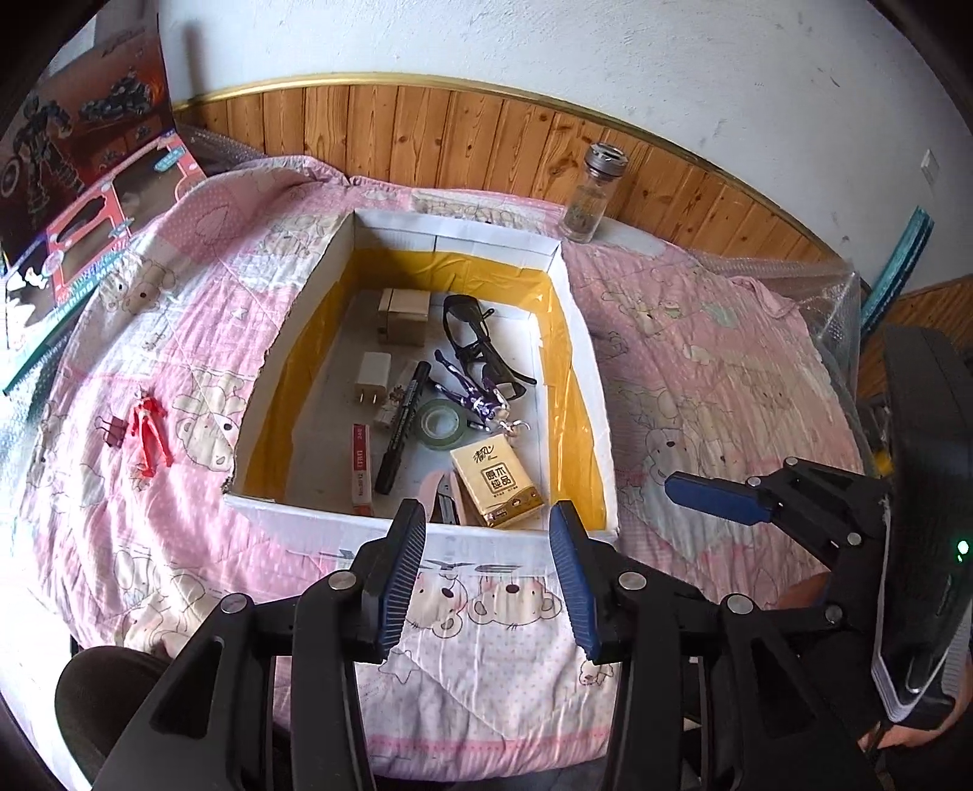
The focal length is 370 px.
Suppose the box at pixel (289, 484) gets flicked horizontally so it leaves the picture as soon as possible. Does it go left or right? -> left
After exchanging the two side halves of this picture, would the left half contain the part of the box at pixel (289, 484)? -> no
